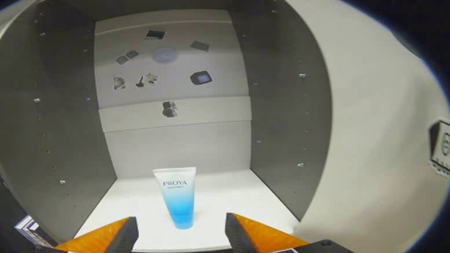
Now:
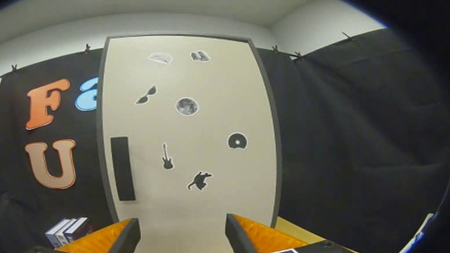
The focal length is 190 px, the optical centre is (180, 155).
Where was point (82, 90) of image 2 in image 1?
hidden
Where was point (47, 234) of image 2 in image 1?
[16, 228]
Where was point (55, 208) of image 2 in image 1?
hidden
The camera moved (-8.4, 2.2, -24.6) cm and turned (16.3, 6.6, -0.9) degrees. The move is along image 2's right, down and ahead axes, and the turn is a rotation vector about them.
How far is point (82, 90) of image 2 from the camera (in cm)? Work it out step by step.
Same point in image 1: hidden, so can't triangulate
Depth by eye ~ 84.2 cm
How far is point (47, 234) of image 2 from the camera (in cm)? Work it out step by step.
Same point in image 1: (16, 228)
Lens distortion: too large to triangulate
Depth by eye ~ 45.1 cm
